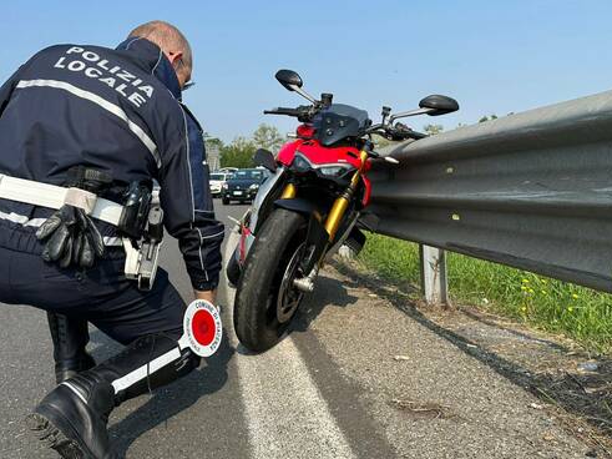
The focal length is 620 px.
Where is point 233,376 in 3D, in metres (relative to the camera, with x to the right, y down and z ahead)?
(-0.38, 0.78, 3.30)

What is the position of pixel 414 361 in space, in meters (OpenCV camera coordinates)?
(0.59, 0.71, 3.40)

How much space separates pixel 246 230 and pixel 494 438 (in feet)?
7.72

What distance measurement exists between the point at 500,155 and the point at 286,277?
1.38 metres

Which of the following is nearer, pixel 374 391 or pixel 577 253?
pixel 577 253

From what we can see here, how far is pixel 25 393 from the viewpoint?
3.08m

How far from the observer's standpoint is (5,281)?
2158mm

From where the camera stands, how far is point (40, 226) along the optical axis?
2099mm

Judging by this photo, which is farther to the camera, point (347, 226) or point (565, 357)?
point (347, 226)

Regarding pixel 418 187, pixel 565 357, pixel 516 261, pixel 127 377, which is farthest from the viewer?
pixel 418 187

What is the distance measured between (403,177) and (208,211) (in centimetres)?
231

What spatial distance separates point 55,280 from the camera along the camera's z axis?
2131mm

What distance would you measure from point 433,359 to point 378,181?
2042 millimetres

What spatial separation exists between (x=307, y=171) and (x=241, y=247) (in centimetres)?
89

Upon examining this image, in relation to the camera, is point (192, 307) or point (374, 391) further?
point (374, 391)

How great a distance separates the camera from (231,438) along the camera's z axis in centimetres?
252

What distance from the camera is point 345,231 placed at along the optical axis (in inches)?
170

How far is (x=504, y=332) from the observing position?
4.04 metres

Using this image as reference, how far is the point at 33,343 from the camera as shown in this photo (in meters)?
4.02

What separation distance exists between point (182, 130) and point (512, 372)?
2.02 meters

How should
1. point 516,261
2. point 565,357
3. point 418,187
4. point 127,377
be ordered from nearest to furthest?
point 127,377, point 516,261, point 565,357, point 418,187

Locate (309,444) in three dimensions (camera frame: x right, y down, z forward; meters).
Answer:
(0.01, 0.84, 2.43)

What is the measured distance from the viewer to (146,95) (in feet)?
7.52
